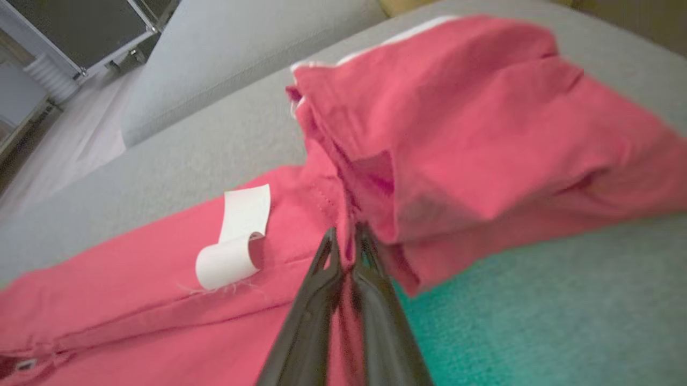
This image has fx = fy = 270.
> What's the depth of pixel <261, 151> in this frame?
The camera is 20.8 centimeters from pixel <261, 151>.
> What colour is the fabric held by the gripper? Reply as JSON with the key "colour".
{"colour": "red"}
> I want to know how far pixel <431, 33> is from the camera.
The camera is 16.2 centimeters from pixel <431, 33>.
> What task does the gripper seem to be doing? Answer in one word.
Folding
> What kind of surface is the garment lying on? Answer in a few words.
A grey upholstered surface
> What depth would a depth sensor at the camera report for the white label at <236, 240>?
Roughly 13.9 centimeters from the viewpoint.
